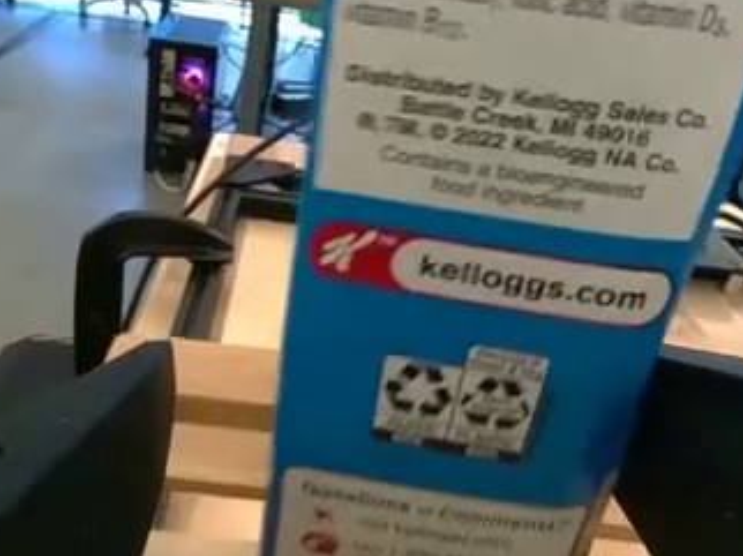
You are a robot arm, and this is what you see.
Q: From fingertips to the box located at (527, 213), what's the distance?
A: 40 millimetres.
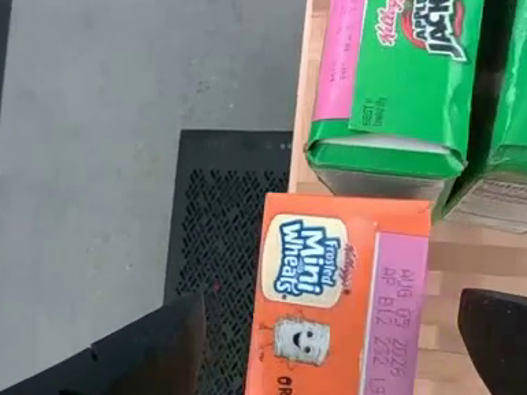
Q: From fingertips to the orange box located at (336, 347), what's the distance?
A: 9 millimetres.
